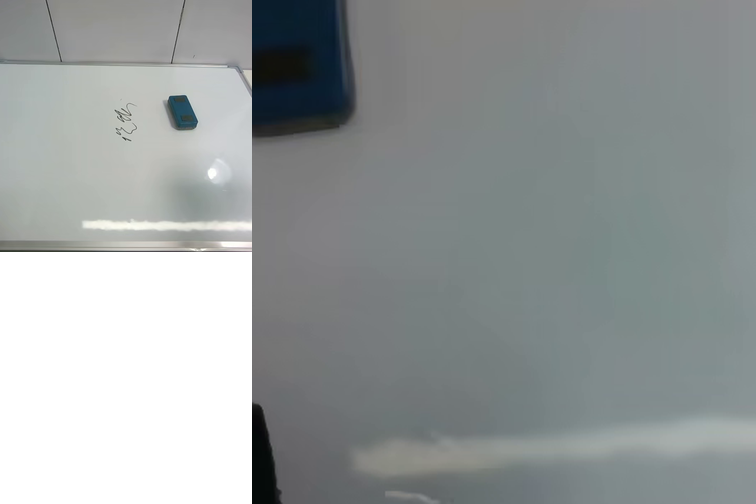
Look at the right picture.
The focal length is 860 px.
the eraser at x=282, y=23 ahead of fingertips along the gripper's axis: 0.323 m
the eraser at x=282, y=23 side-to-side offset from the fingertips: 0.157 m left
